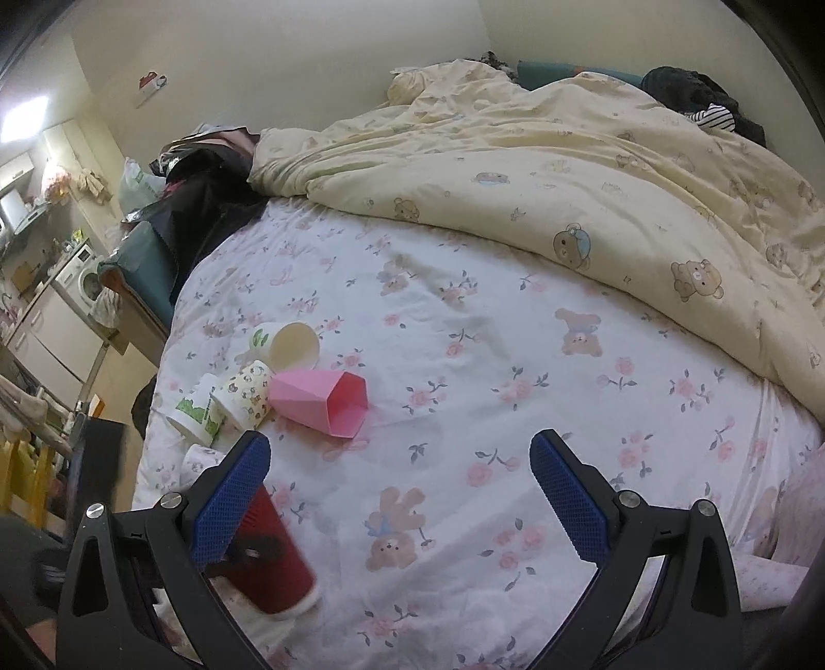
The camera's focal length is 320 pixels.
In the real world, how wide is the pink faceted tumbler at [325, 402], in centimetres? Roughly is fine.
6 cm or so.
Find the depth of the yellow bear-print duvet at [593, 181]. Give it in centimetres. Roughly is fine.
Looks like 36 cm.
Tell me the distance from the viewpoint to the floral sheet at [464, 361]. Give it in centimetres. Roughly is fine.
Its depth is about 33 cm.
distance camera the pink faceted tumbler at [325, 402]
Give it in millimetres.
Its depth is about 274 mm.
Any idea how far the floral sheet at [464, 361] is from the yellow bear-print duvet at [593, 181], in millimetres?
342 mm or so.
